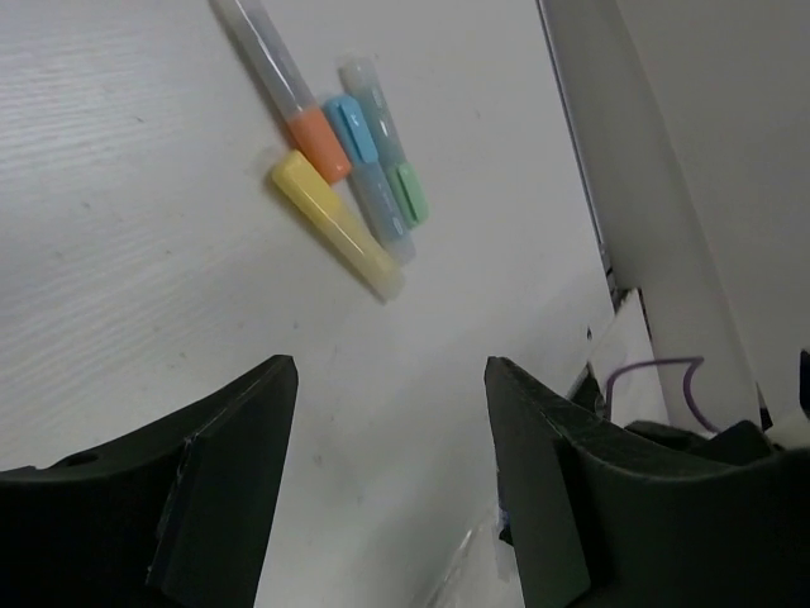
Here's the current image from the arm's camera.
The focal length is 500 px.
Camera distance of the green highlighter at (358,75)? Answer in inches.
12.8in
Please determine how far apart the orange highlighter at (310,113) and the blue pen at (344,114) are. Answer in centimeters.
2.7cm
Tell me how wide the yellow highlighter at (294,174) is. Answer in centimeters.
2.3cm
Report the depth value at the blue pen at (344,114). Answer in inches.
12.1in
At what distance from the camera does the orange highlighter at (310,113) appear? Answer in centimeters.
28.8cm
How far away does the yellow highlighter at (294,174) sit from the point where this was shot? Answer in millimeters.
278mm
